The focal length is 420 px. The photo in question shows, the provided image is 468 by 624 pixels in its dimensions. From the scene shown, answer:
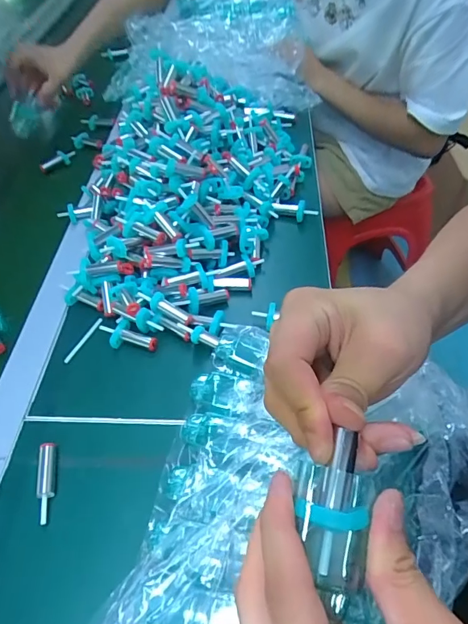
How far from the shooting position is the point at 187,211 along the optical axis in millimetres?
475

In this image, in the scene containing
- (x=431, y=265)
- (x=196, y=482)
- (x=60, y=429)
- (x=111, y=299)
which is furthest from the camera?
(x=111, y=299)

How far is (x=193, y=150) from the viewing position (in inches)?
19.81

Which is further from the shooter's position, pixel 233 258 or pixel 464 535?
pixel 233 258

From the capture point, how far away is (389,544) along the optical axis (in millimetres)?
165

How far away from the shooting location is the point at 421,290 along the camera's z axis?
24.3 centimetres

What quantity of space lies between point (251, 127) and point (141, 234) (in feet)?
0.839

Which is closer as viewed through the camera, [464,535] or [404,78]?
[464,535]

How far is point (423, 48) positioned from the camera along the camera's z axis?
2.013ft

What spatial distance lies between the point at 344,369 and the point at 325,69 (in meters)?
0.712

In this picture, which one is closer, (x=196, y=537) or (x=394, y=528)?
(x=394, y=528)

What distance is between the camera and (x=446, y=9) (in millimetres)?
570

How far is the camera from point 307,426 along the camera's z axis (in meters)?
0.186

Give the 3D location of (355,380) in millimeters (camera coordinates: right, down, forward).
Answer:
(58, 33, 201)

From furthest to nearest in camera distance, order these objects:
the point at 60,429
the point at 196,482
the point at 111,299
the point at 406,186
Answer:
the point at 406,186
the point at 111,299
the point at 60,429
the point at 196,482

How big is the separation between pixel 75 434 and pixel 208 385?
0.421 ft

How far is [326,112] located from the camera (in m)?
0.818

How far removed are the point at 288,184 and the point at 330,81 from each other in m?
0.323

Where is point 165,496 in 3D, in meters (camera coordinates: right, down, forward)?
(-0.055, 0.148, 0.335)

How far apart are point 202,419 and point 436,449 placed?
19.2 centimetres

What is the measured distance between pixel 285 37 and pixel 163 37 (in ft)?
0.659

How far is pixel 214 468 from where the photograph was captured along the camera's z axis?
0.329m

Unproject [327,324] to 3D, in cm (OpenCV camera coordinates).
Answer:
(4.7, 0.6, 20.9)
